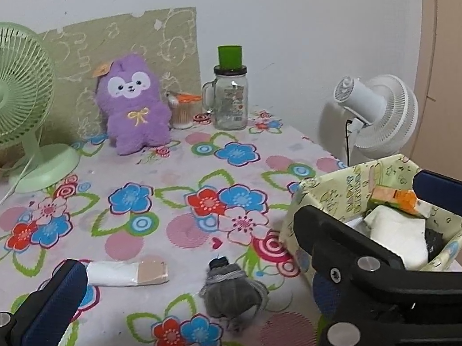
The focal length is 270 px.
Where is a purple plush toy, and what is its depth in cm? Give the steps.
Pixel: (127, 94)
Edge pixels: (105, 114), (159, 95)
Size in pixels = √((159 - 105)² + (114 - 95)²) = 57 px
Real size ≈ 11.8 cm
Depth = focal length · real size / size in pixels = 270 · 11.8 / 57 = 55.9 cm
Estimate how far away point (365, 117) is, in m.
0.701
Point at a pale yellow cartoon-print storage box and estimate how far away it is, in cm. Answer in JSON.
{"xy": [341, 193], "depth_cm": 28.6}
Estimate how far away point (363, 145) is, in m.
0.734
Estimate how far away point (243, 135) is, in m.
0.583
